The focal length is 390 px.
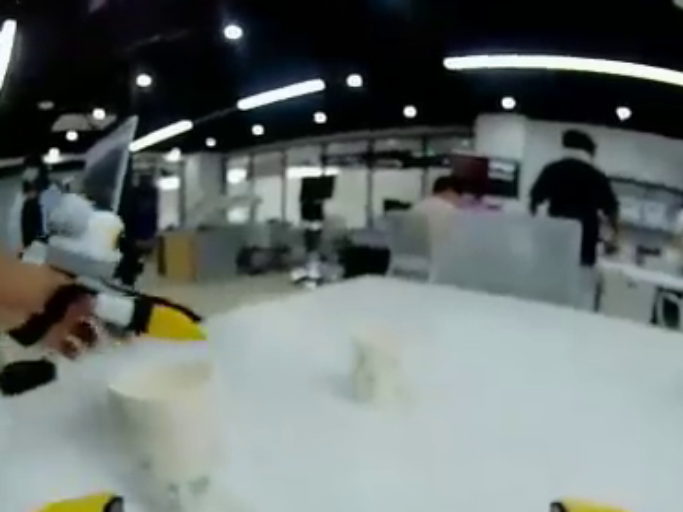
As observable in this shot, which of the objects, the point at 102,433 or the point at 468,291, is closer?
the point at 102,433

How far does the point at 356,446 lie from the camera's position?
0.33 meters

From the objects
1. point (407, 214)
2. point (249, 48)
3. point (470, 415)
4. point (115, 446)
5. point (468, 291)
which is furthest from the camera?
point (249, 48)

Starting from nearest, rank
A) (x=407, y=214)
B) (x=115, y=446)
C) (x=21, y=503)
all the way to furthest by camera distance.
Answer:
(x=21, y=503), (x=115, y=446), (x=407, y=214)

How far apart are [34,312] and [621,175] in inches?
209.28

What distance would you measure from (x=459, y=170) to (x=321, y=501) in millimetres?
2974

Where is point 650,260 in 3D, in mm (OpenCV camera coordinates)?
(3730, -161, 3643)

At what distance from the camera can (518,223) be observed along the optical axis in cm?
110.5

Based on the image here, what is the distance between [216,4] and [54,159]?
4.35m

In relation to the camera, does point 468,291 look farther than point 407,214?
No

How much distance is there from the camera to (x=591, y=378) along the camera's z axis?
49.0 centimetres

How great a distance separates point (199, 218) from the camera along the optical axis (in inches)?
229.20

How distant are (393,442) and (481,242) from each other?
93.8 cm

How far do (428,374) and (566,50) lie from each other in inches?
149.09

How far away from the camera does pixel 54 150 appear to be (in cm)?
507.6

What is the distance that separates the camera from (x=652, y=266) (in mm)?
3625

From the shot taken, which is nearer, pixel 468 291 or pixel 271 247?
pixel 468 291

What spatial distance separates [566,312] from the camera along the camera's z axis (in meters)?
0.94

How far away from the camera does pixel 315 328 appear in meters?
0.71

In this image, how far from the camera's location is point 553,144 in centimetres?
445.4

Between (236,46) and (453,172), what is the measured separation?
2.60 m

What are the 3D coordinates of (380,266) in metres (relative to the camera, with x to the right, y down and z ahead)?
(0.460, 0.116, 4.638)

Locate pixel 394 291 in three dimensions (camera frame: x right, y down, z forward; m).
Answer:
(0.149, 0.098, 1.078)
